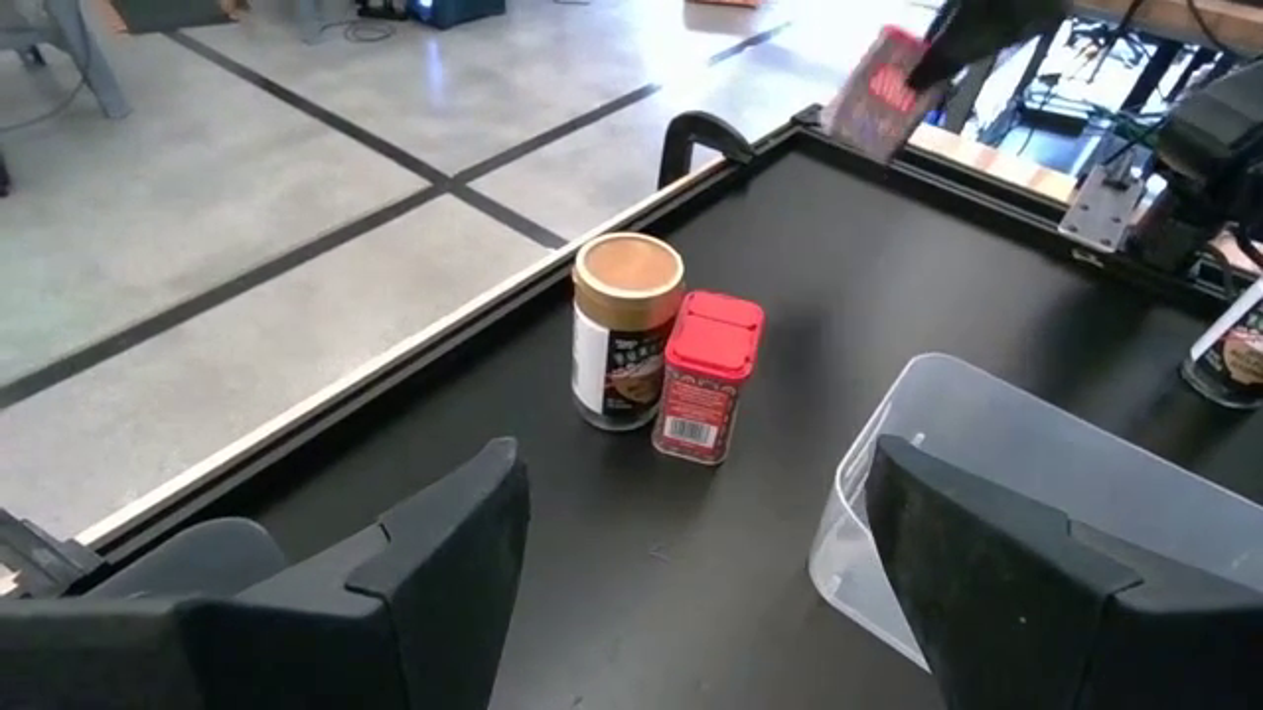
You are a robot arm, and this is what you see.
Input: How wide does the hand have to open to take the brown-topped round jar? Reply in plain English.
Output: Measured across, the brown-topped round jar comes to 0.059 meters.
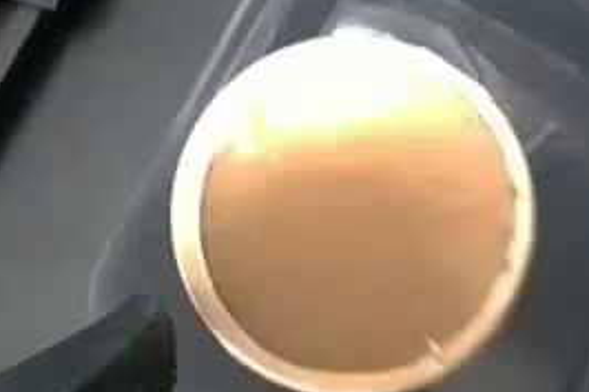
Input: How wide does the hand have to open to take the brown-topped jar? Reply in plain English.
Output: Measured across, the brown-topped jar comes to 0.059 meters.
